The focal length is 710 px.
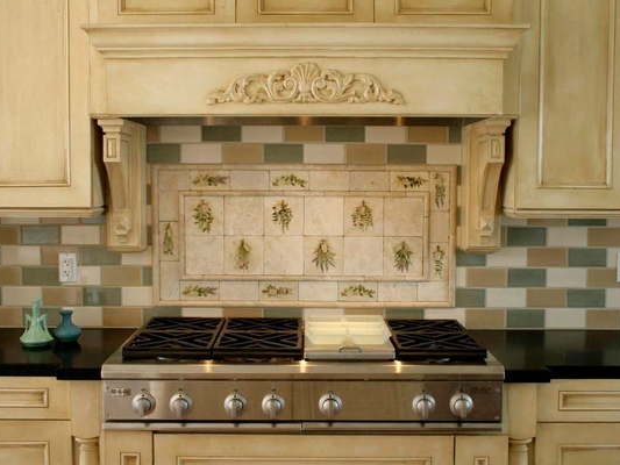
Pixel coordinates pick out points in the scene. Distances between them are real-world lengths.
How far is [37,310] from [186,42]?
102cm

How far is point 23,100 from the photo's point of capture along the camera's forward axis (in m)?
2.24

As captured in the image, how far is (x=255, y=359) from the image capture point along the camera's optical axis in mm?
2081

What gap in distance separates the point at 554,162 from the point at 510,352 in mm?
622

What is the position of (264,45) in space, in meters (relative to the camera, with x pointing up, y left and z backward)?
(0.54, 0.13, -2.05)

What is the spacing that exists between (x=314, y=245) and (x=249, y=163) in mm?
382

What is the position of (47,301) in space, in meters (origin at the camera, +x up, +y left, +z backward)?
(-0.26, 0.97, -2.61)

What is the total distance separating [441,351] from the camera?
2.09 m

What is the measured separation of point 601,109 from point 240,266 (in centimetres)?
133

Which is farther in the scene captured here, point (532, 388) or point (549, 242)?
point (549, 242)

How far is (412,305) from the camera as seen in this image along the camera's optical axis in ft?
8.55

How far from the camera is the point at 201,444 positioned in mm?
2040

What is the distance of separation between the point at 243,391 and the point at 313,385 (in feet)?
0.66

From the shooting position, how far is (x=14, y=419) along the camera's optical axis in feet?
6.84

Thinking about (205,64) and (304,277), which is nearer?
(205,64)

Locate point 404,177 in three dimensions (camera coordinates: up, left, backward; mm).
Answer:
(200, -341, -2577)

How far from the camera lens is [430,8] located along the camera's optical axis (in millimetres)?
2185

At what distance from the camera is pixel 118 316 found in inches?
103

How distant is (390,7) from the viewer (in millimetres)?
2178

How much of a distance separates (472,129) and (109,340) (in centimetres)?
144
